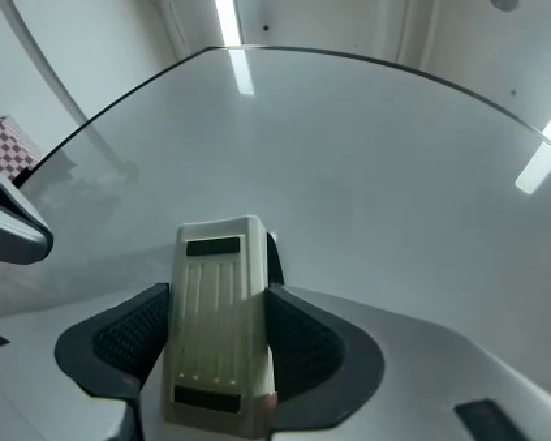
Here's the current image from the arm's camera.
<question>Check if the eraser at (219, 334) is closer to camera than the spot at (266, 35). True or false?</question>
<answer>True.</answer>
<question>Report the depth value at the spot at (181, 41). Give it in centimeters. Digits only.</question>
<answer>183.8</answer>
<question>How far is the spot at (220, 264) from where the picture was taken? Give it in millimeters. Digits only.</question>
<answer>98</answer>
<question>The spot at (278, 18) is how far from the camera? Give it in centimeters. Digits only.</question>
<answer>153.2</answer>
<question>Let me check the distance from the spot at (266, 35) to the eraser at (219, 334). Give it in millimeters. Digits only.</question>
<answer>2812</answer>
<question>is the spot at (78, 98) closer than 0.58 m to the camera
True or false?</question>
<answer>False.</answer>
